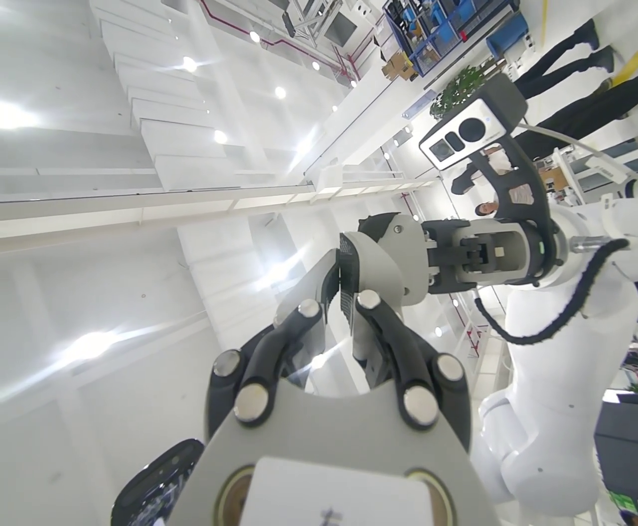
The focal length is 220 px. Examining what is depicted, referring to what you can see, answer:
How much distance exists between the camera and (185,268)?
4.15m

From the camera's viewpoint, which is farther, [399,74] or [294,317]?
[399,74]

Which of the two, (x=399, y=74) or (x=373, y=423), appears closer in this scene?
(x=373, y=423)

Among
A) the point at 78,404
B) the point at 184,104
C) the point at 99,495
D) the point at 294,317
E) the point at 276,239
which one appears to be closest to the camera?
the point at 294,317

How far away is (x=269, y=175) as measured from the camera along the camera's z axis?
506.6 cm

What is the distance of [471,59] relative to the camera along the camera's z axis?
407.4cm

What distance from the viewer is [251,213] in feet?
16.57

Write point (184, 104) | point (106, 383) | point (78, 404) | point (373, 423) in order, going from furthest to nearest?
point (184, 104) → point (106, 383) → point (78, 404) → point (373, 423)

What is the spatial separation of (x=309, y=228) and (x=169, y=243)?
2.95 meters

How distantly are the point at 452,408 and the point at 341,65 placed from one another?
25.319ft

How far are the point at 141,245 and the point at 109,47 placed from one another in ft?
10.25

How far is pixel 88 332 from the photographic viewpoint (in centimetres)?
338.1

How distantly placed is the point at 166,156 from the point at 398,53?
4431 millimetres

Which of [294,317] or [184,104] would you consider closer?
[294,317]

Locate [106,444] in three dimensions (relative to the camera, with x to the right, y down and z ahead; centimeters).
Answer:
(-310.0, 265.5, 294.4)

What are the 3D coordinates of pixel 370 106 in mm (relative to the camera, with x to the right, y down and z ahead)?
(724, -3125, 4939)

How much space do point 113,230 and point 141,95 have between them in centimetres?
226.2

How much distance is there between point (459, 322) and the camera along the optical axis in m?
6.67

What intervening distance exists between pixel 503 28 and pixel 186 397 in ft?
26.70

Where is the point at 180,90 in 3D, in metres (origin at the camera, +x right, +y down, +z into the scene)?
(-2.863, -2.814, 4.024)

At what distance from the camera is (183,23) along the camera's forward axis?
440.2cm

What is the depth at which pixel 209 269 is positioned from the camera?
427.5cm

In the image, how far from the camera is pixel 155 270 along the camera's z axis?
12.853 feet
